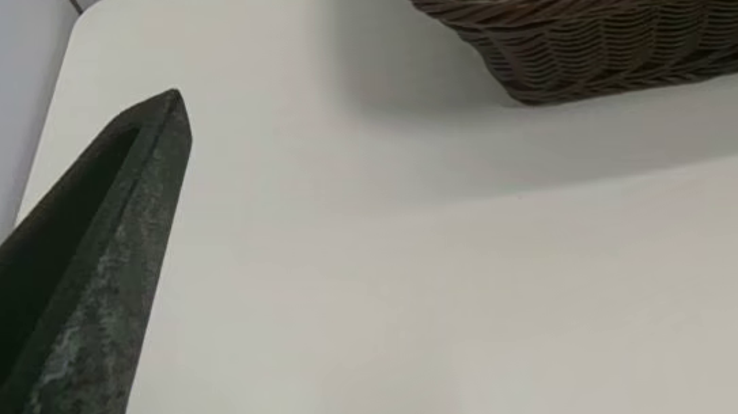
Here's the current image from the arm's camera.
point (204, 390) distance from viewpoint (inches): 15
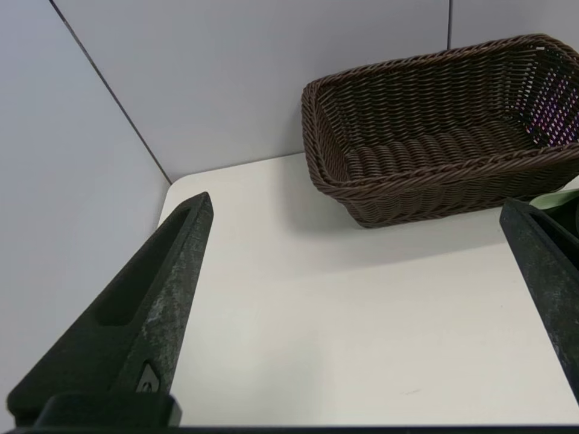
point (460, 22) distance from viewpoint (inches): 16
